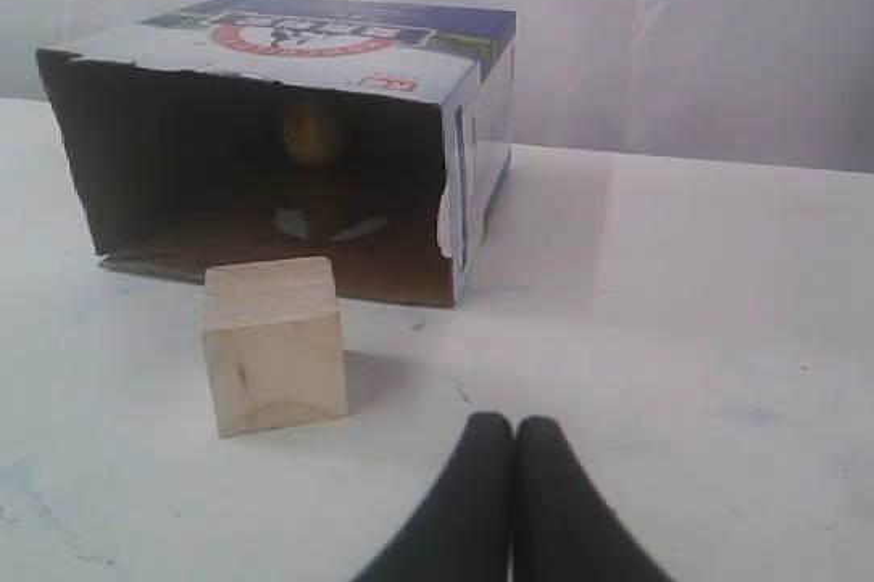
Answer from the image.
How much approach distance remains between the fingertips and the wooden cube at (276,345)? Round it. About 9 in
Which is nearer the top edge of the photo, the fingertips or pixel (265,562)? The fingertips
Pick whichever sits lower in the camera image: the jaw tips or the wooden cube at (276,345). The jaw tips
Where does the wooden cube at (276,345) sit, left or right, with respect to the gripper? Left
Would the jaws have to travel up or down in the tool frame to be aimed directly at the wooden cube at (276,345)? Down
